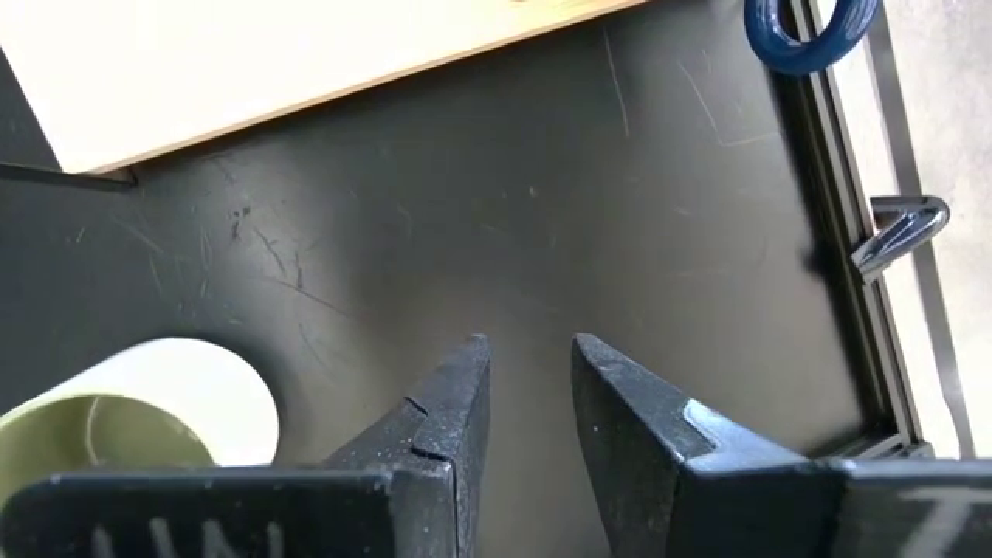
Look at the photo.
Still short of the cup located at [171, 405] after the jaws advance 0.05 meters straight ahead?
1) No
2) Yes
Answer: 2
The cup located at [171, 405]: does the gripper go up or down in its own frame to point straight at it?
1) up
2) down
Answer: 2
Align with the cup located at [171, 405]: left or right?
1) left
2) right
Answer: 1
